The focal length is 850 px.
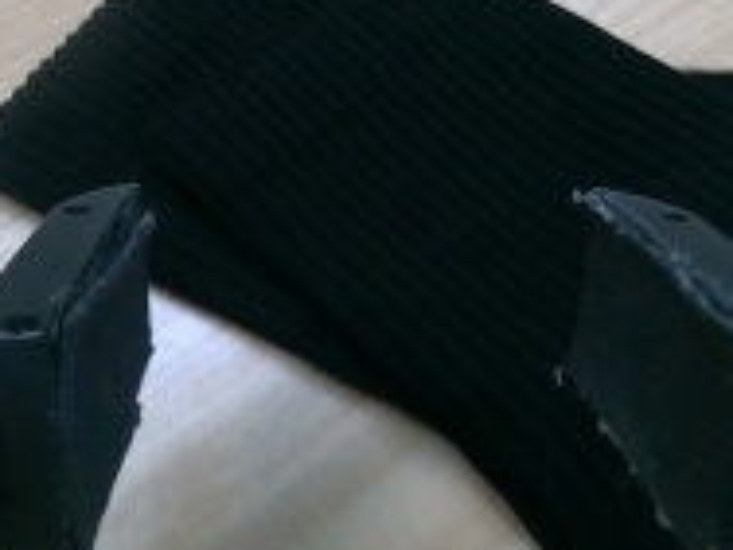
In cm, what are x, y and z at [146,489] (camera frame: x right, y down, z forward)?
(-3.3, 3.2, 12.6)

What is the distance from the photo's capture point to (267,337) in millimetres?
137

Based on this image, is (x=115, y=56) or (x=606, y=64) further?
(x=115, y=56)

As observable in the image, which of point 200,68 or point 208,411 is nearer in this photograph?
point 208,411

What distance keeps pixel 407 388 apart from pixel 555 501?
1.04 inches

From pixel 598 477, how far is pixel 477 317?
2.8 cm

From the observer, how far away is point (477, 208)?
0.146 meters

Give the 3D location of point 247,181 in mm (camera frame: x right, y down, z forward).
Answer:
(-20, -16, 142)

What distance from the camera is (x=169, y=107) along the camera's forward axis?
0.483 ft

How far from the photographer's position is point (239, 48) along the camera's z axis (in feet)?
0.511

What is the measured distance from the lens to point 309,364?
5.41 inches

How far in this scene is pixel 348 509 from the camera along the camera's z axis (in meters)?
0.130

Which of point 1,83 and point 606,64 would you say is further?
point 1,83

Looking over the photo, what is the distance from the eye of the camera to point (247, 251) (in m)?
0.140

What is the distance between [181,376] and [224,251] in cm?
2.2

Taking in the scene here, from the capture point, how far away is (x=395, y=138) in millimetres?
151

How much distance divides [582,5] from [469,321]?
0.272ft

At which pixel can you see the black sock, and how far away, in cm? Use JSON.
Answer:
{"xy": [469, 185], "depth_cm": 14.9}
